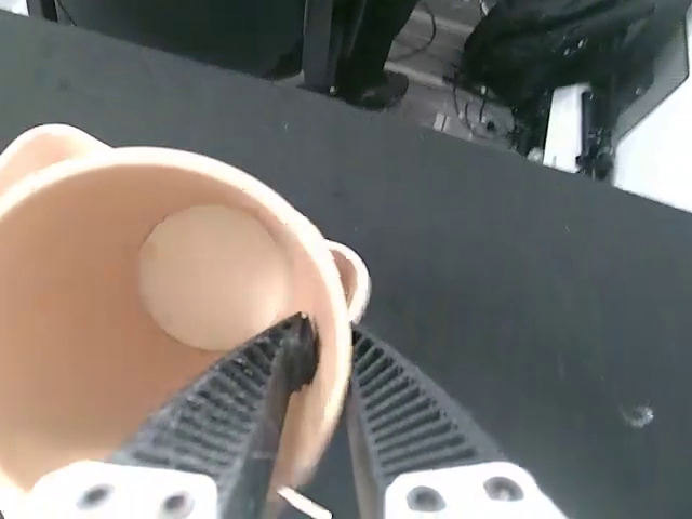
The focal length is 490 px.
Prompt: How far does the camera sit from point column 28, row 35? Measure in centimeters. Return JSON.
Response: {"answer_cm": 40.4}

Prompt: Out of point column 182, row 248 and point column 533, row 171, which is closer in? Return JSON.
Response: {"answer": "point column 182, row 248"}

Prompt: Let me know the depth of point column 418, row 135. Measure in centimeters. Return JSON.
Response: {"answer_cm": 40.0}

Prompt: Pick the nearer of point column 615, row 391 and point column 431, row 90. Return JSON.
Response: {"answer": "point column 615, row 391"}

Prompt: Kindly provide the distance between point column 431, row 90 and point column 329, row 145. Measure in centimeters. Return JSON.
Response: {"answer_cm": 81.5}

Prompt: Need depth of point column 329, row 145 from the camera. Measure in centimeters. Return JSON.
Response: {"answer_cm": 38.8}

